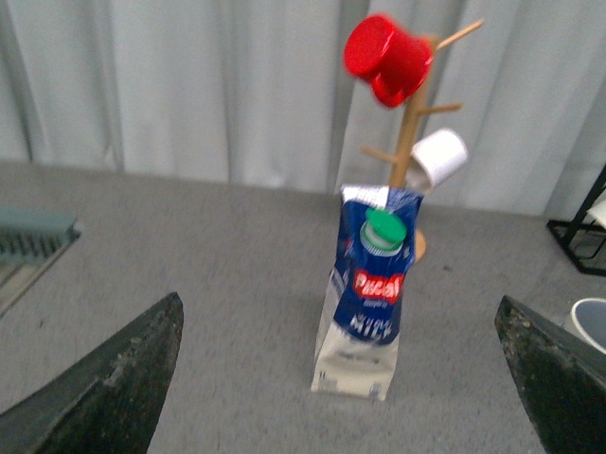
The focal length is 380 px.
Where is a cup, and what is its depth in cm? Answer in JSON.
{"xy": [383, 56], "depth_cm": 37.1}
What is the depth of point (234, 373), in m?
0.385
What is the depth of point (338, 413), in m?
0.358
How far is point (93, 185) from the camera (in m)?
0.665
